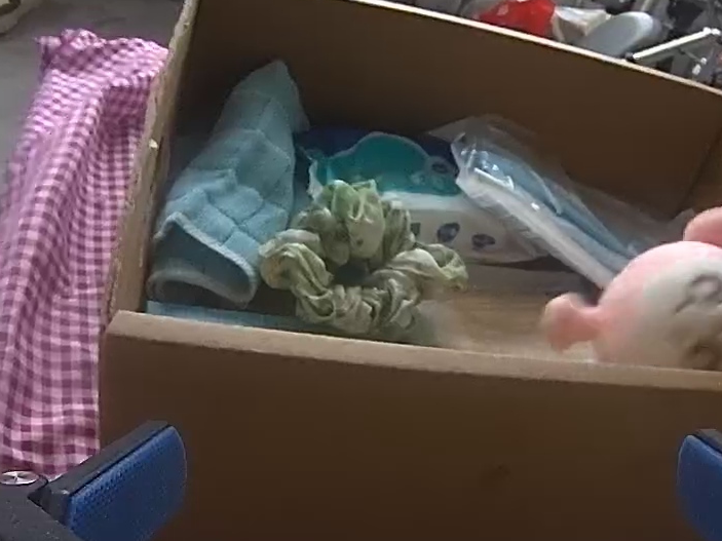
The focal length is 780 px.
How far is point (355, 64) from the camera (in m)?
0.423
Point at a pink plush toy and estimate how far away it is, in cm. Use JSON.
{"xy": [677, 310], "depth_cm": 32.9}
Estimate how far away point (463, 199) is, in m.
0.398
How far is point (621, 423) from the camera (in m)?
0.233
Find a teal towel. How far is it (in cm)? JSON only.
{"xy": [232, 194], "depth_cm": 34.0}
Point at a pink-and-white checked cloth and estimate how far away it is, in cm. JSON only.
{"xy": [21, 384], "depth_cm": 26.2}
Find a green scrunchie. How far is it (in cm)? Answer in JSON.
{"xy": [357, 231], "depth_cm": 32.6}
